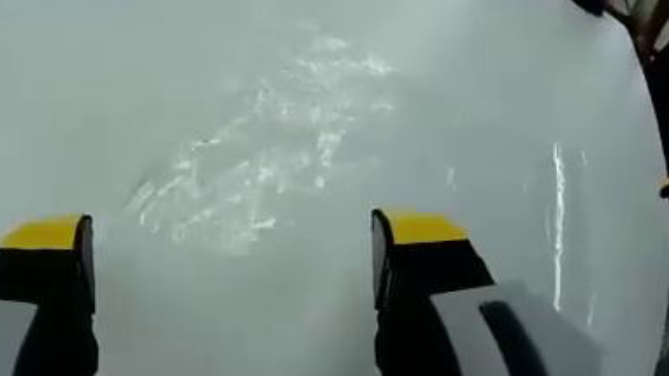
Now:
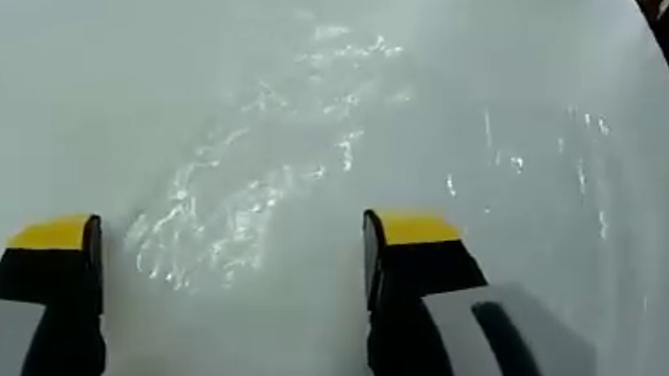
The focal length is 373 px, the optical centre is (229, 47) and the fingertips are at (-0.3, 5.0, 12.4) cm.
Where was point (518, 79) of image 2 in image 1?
[507, 110]
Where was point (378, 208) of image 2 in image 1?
[384, 208]
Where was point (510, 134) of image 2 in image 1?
[492, 159]
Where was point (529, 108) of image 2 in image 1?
[514, 137]
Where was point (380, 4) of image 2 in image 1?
[384, 23]
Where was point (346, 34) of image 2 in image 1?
[348, 48]
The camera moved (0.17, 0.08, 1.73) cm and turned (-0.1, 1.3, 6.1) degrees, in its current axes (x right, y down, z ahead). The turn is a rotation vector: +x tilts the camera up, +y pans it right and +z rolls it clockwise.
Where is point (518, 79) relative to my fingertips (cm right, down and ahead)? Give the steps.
Match in image 1: (507, 110)
Lens distortion: too large to triangulate
Estimated depth ~ 19.3 cm
Right of the camera ~ 19.3 cm
Down from the camera ~ 2.2 cm
From the fingertips = (right, down, depth) - fingertips = (19.3, 2.2, 19.3) - (-0.3, 5.0, 12.4) = (19.6, -2.8, 6.9) cm
Would the fingertips close on that exact spot? no
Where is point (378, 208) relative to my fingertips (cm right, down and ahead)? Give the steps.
Match in image 1: (384, 208)
Lens distortion: too large to triangulate
Estimated depth ~ 13.3 cm
Right of the camera ~ 6.0 cm
Down from the camera ~ 6.5 cm
From the fingertips = (right, down, depth) - fingertips = (6.0, 6.5, 13.3) - (-0.3, 5.0, 12.4) = (6.3, 1.5, 0.9) cm
Would the fingertips close on that exact spot? no
